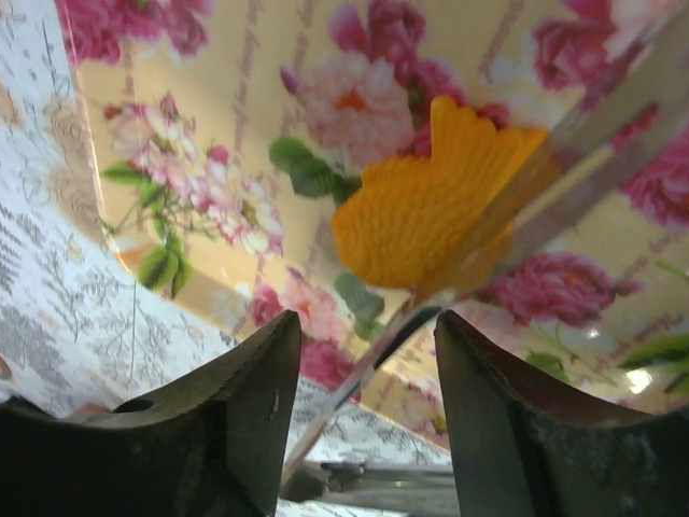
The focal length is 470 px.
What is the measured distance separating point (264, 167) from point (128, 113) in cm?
5.2

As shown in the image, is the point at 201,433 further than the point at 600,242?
No

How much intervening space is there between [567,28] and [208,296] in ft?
0.542

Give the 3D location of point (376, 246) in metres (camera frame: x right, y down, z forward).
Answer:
(0.009, -0.003, 0.125)

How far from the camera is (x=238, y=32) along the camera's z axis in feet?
0.409

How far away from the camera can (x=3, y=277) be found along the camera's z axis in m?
0.317

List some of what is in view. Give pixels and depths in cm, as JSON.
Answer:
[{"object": "floral tray", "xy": [179, 140], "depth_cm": 16.0}, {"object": "orange fish-shaped cookie", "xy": [415, 205], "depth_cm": 11.6}]

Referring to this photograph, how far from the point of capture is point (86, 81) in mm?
146

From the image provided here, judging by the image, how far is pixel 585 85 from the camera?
3.73 inches

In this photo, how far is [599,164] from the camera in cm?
10.3

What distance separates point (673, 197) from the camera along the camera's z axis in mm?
101

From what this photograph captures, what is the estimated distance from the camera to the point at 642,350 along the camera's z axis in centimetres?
13.2

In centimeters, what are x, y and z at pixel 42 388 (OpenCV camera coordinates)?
(-28.5, 12.3, 45.1)

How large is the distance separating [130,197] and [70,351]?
0.746 feet

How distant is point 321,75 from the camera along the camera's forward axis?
121 mm

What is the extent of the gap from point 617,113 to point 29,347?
1.445 ft

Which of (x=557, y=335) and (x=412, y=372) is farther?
(x=412, y=372)

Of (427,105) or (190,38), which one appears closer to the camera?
(427,105)
